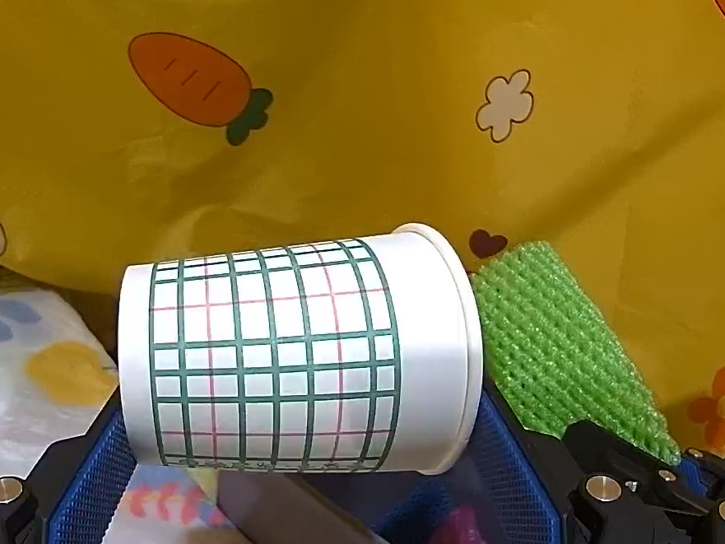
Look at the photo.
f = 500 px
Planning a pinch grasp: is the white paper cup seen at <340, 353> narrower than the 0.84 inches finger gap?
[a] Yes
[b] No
b
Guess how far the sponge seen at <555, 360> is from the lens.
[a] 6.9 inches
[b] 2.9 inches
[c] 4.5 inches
a
